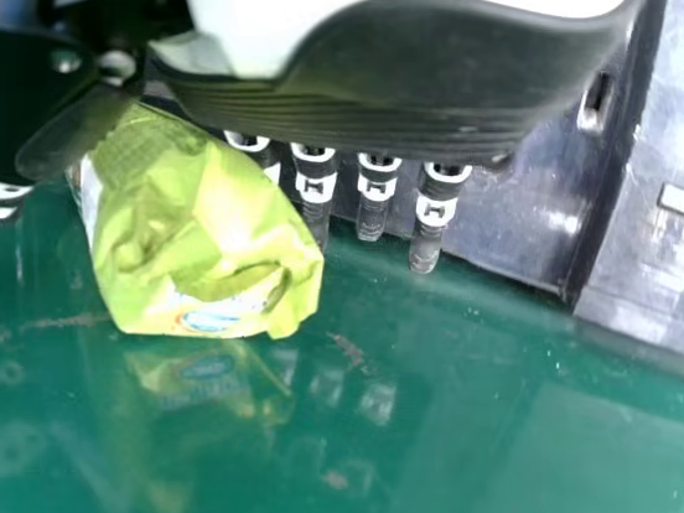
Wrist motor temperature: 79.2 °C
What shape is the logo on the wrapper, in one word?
Oval
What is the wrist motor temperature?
79.2 °C
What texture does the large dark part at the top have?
It has a series of parallel ridges along its lower side.
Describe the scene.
A crumpled yellow-green packet rests on a glossy green surface beside dark gripper parts. Behind it are a row of black and white pieces and a shiny grey panel. The surface shows reflections and a few scuffs.
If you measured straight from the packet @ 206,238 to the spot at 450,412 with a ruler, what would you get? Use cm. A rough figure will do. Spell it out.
seven centimetres
